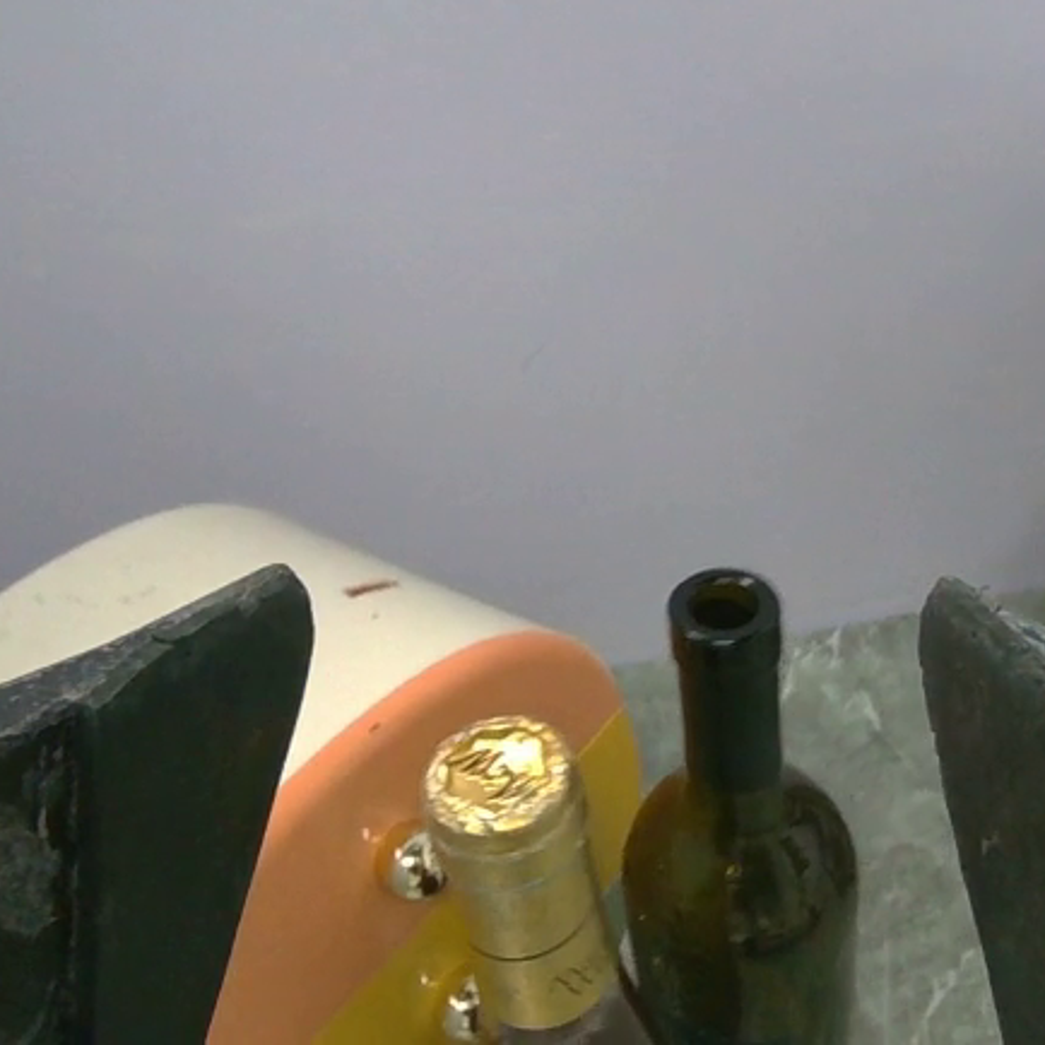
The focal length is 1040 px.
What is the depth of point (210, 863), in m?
0.116
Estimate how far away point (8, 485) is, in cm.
54.3
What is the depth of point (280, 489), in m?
0.569
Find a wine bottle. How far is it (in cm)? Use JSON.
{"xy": [504, 798], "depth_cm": 18.2}
